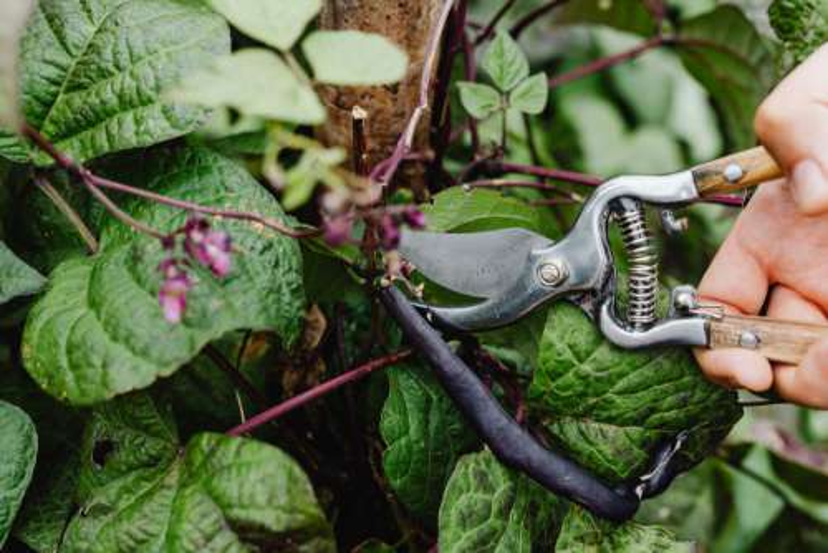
Straight-line distance, pixel 563,330 to the green leaf at 123,285: one hundred fifty-three millimetres.
Between the coiled spring at 640,267 and pixel 126,50, the distance is one hundred ninety-four millimetres.
Measured from the camera, the green leaf at 123,285 is four hundred sixty-five millimetres away.
Comparing pixel 563,330 and pixel 515,356, the smaller distance from the camera belongs to pixel 563,330.
The estimated distance from pixel 133,297 to pixel 515,356 is one hundred ninety-one millimetres.
As far as I can tell, the coiled spring at 640,267 is four hundred eighty-three millimetres from the camera.
